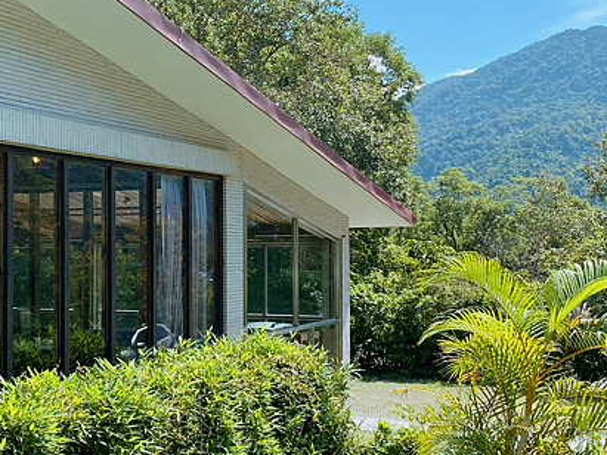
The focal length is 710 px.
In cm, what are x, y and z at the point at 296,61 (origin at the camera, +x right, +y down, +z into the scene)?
(-23, -512, 2204)

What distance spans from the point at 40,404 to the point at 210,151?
436cm

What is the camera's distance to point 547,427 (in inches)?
157

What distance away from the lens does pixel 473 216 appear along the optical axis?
31847 mm

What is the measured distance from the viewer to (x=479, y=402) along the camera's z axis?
14.3ft

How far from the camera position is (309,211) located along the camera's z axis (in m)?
10.8

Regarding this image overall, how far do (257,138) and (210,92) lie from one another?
4.07ft

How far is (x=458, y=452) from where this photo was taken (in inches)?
158

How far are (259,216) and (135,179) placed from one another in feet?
7.85

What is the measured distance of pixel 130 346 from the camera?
7336mm

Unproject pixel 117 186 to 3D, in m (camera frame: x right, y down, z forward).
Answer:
(-1.91, -0.42, 7.26)

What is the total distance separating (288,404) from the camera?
6.71m

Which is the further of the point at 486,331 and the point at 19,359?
the point at 19,359

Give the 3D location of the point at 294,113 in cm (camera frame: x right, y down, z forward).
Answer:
(-26, -327, 2044)

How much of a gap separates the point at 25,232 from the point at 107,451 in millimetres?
2338

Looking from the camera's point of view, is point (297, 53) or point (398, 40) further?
point (398, 40)

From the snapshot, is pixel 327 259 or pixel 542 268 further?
pixel 542 268

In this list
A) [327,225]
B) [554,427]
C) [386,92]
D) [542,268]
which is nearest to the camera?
[554,427]

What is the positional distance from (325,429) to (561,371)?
2.84 m

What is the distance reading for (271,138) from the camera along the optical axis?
840 centimetres

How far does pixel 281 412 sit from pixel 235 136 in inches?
140

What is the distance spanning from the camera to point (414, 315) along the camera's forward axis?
16.4 m

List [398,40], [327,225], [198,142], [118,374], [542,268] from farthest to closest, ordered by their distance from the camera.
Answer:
1. [398,40]
2. [542,268]
3. [327,225]
4. [198,142]
5. [118,374]
